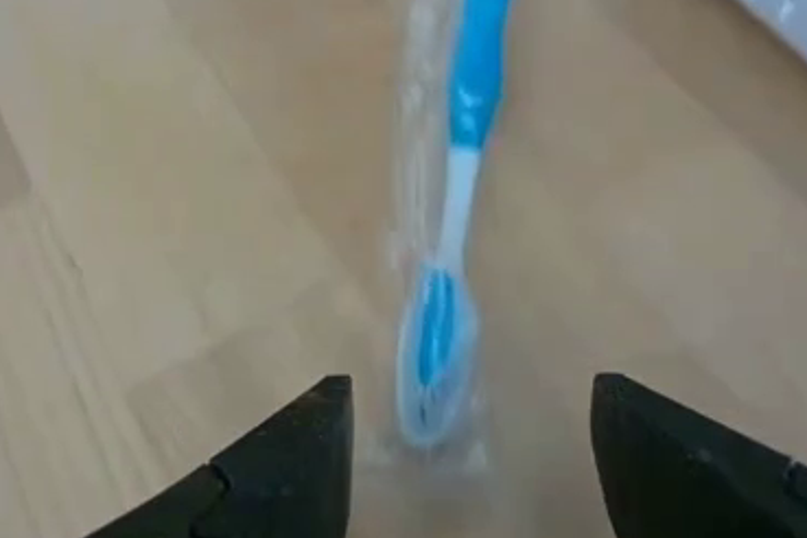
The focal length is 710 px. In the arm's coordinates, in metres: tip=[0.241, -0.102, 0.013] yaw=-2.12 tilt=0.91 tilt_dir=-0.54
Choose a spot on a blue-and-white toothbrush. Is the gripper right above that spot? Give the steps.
Blue-and-white toothbrush: pixel (438, 320)
Going straight down, the gripper lands at: (464, 437)
Offset right in the picture: about -0.004 m
Offset up in the picture: about 0.022 m
Picture right, in the arm's axes = (cos(yaw), sin(yaw)) = (cos(-2.12), sin(-2.12)) = (-0.522, -0.853)
Picture up, in the arm's axes = (-sin(yaw), cos(yaw)) = (0.853, -0.522)
Move = offset right * picture right + offset up * picture up = -0.004 * (-0.522, -0.853) + 0.022 * (0.853, -0.522) = (0.021, -0.008) m
Goal = tip + move = (0.241, -0.102) + (0.021, -0.008) = (0.262, -0.110) m
Length of the move = sqrt(0.021^2 + (-0.008)^2) = 0.022 m
Lined up (within 0.02 m)? 0.022 >= 0.02, so no
